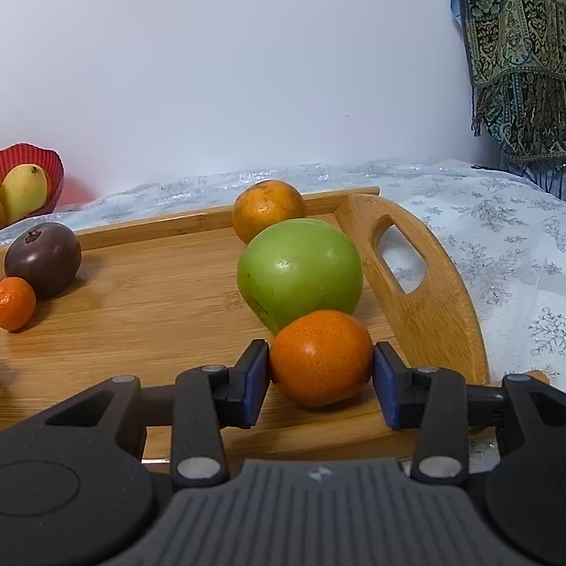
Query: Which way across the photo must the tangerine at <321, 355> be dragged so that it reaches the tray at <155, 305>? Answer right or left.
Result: left
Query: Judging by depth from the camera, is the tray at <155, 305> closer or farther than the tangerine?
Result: farther
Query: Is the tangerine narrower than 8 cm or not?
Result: yes
